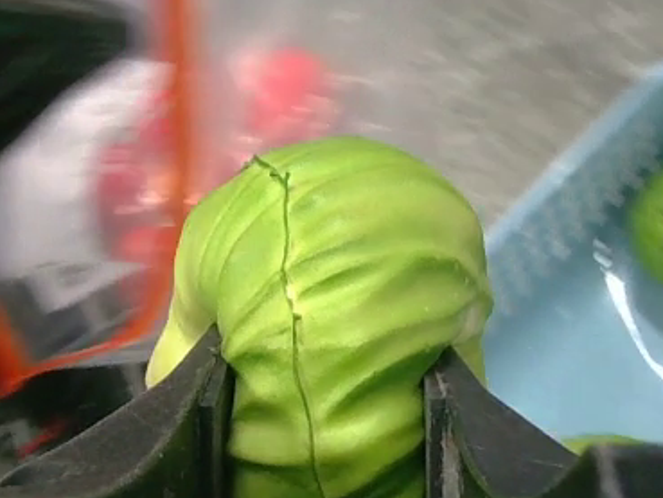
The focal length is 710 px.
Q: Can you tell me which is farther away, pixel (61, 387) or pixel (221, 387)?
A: The farther one is pixel (61, 387).
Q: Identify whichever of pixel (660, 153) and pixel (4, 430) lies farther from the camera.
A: Probably pixel (4, 430).
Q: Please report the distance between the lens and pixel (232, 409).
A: Roughly 11.2 centimetres from the viewpoint.
